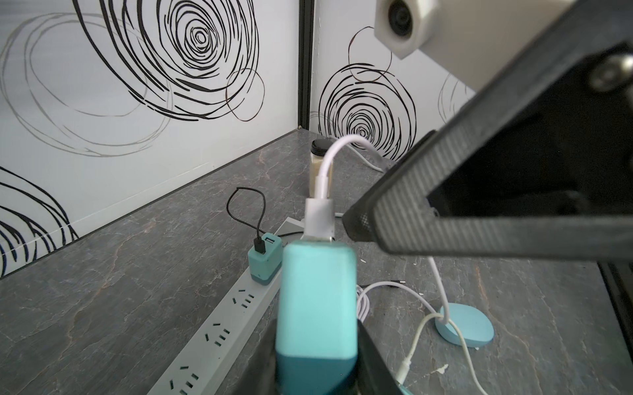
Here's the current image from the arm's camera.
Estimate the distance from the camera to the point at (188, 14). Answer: approximately 40.2 cm
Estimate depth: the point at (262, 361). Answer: approximately 6.9 cm
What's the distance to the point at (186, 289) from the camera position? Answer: approximately 30.0 cm
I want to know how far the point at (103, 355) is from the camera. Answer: approximately 24.0 cm
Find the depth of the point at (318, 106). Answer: approximately 72.0 cm
